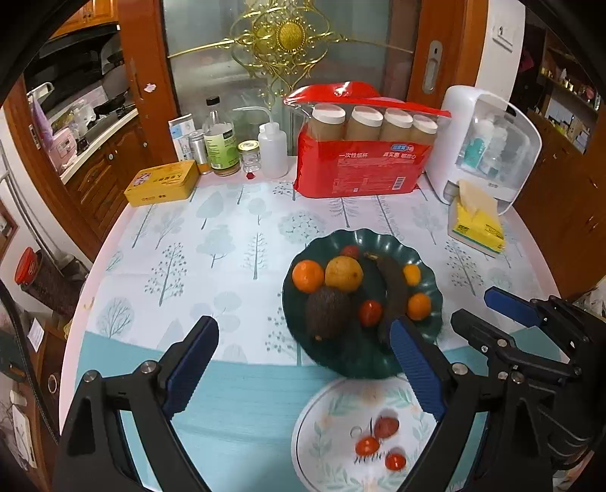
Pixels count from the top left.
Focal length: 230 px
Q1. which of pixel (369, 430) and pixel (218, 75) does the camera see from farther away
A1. pixel (218, 75)

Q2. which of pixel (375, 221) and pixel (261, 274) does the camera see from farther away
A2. pixel (375, 221)

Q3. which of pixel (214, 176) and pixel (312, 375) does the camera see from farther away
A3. pixel (214, 176)

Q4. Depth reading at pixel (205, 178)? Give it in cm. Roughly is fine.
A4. roughly 53 centimeters

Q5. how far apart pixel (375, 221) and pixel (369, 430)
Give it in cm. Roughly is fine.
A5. roughly 36 centimeters

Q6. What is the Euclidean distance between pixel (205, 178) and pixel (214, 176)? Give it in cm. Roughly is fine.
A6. roughly 2 centimeters

